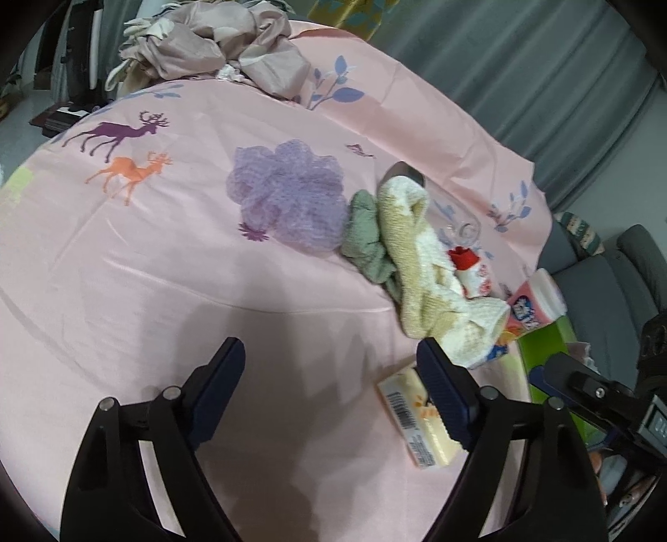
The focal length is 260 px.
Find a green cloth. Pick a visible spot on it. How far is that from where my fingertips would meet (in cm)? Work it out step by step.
Where the fingertips would meet: pixel (333, 339), depth ≈ 13.1 cm
Green cloth: pixel (364, 233), depth ≈ 18.6 cm
Forward = object depth − fingertip depth = 18.6 − 13.1 = 5.5 cm
Right of the fingertips ≈ 2.2 cm
Down from the fingertips ≈ -6.3 cm
Straight-line distance = √(forward² + right² + down²) = √(5.5² + 2.2² + (-6.3)²) = 8.6 cm
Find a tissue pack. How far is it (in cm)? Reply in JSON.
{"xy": [417, 420], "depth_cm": 13.0}
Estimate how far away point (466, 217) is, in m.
0.356
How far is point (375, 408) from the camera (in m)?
0.149
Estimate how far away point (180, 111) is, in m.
0.221
